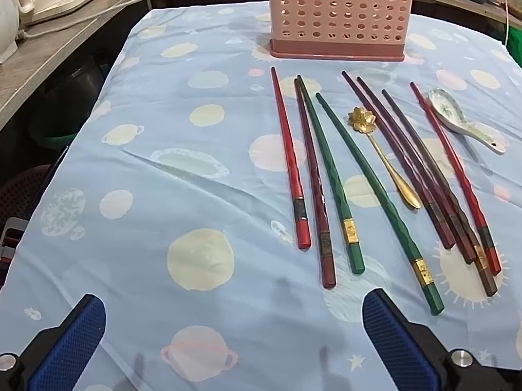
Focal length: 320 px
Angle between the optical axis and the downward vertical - 39 deg
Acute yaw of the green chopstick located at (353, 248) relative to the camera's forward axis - 3 deg
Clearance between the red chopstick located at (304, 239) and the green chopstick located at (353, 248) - 0.02 m
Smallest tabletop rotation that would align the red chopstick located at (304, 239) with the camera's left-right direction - 87 deg
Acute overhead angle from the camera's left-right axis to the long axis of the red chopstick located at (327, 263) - 90 deg
